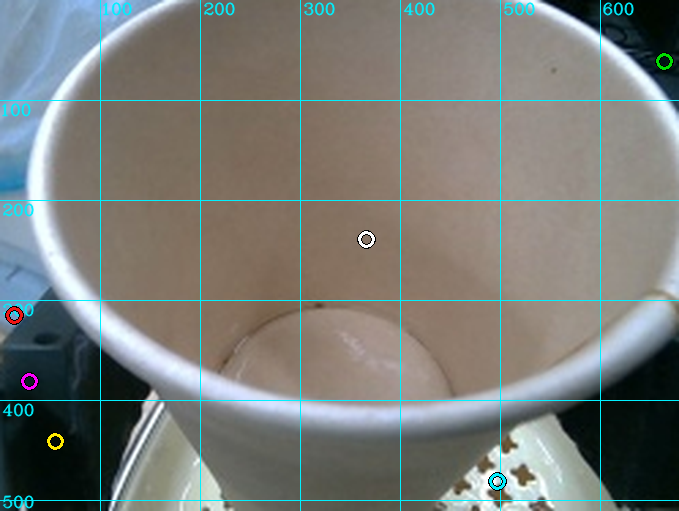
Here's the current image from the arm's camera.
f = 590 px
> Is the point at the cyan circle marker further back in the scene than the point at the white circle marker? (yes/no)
Yes
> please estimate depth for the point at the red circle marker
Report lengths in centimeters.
34.9 centimeters
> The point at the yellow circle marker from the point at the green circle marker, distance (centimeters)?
187.8 centimeters
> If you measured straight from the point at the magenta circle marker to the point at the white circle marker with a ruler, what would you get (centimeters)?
9.1 centimeters
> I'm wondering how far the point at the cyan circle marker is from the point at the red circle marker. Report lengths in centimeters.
29.4 centimeters
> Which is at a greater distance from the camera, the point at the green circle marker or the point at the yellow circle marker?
The point at the green circle marker
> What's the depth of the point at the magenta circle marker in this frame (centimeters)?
6.8 centimeters
